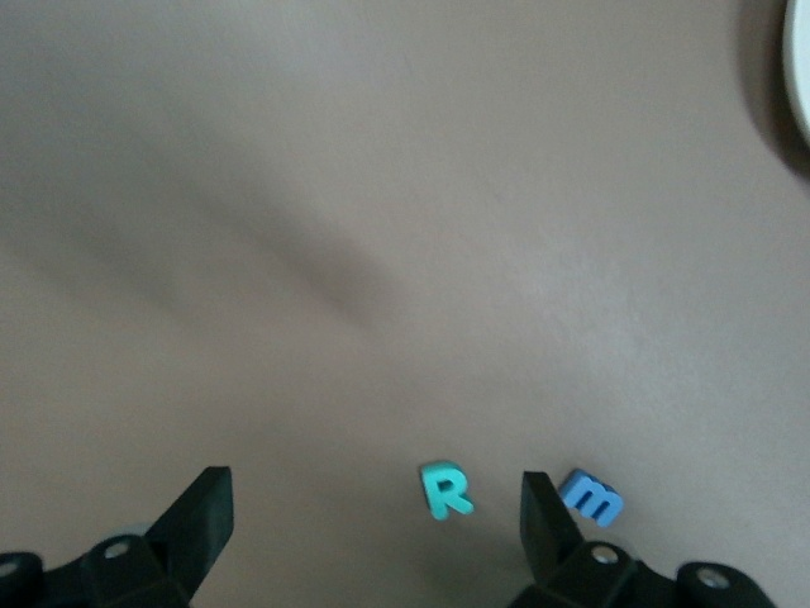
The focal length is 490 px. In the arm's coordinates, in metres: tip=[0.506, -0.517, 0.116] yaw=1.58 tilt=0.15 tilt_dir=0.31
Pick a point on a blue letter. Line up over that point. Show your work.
Blue letter: pixel (443, 480)
Going straight down, the gripper lands at: (381, 368)
Offset right in the picture ≈ 0.035 m
Offset up in the picture ≈ -0.074 m
Picture right, in the arm's axes = (cos(yaw), sin(yaw)) = (cos(1.58), sin(1.58)) = (-0.009, 1.000)
Picture up, in the arm's axes = (-sin(yaw), cos(yaw)) = (-1.000, -0.009)
Move = offset right × picture right + offset up × picture up = 0.035 × (-0.009, 1.000) + (-0.074) × (-1.000, -0.009) = (0.074, 0.036) m
Goal = tip + move = (0.506, -0.517) + (0.074, 0.036) = (0.580, -0.481) m
Distance to move = √(0.074² + 0.036²) = 0.082 m
Lined up before the move (within 0.02 m)? 0.082 ≥ 0.02, so no
